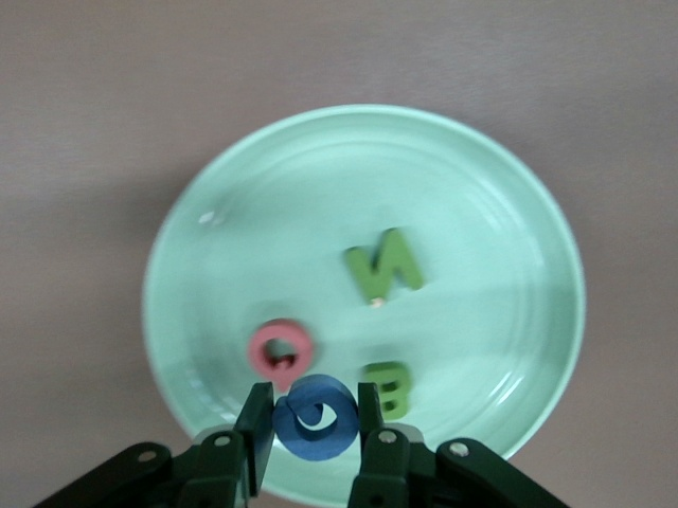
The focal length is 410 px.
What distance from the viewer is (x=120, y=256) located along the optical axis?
0.203 m

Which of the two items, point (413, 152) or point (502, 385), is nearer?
point (413, 152)

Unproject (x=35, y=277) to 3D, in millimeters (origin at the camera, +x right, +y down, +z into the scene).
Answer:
(-155, 11, 206)

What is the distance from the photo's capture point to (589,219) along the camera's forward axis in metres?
0.197

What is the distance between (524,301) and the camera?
0.201 m

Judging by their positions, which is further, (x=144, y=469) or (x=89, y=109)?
(x=89, y=109)

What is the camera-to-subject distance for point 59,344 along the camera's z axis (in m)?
0.215

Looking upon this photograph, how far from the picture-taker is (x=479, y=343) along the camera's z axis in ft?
0.689

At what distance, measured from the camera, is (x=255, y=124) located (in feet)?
0.614

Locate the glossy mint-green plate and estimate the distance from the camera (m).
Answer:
[498, 201], 0.186 m

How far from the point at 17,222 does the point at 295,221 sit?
137 millimetres

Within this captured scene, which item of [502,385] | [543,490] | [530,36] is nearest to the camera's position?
[543,490]

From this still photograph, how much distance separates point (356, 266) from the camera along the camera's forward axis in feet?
0.646

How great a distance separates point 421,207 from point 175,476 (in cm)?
14.3

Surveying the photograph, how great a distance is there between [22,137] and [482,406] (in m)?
0.262

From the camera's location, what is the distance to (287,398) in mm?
147

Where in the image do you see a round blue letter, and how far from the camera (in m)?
(314, 416), 0.149 m

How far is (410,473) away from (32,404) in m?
0.225

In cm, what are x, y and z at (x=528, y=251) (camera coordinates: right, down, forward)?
(8.7, -0.2, 19.1)
